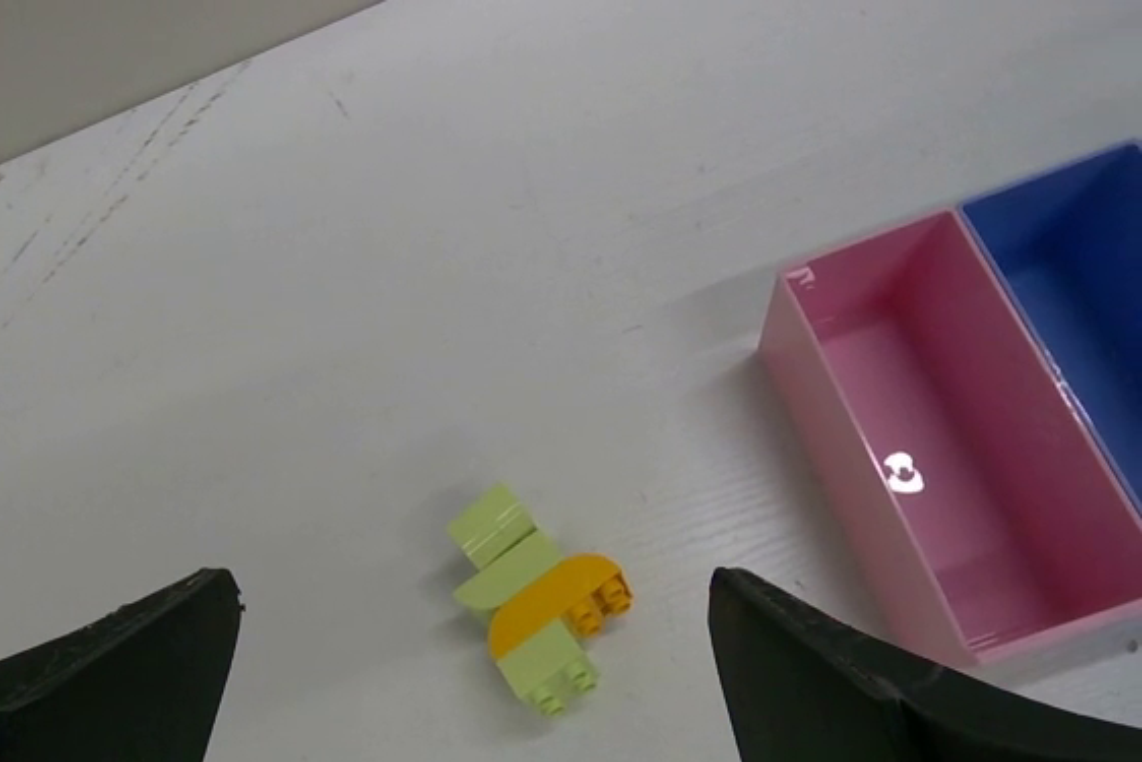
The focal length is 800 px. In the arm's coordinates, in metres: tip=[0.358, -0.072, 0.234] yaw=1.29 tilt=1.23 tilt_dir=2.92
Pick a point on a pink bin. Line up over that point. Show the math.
Pink bin: at (990, 523)
Spot straight below the gripper: (562, 687)
Error right in the picture ≈ 0.185 m
Error up in the picture ≈ 0.069 m
Picture right, in the arm's axes = (cos(yaw), sin(yaw)) = (cos(1.29), sin(1.29)) = (0.277, 0.961)
Picture up, in the arm's axes = (-sin(yaw), cos(yaw)) = (-0.961, 0.277)
Move = error right × picture right + error up × picture up = 0.185 × (0.277, 0.961) + 0.069 × (-0.961, 0.277) = (-0.015, 0.197) m
Goal = tip + move = (0.358, -0.072) + (-0.015, 0.197) = (0.343, 0.125) m
Distance to move = √((-0.015)² + 0.197²) = 0.198 m
Lined up to begin with (within 0.02 m)? 0.198 ≥ 0.02, so no
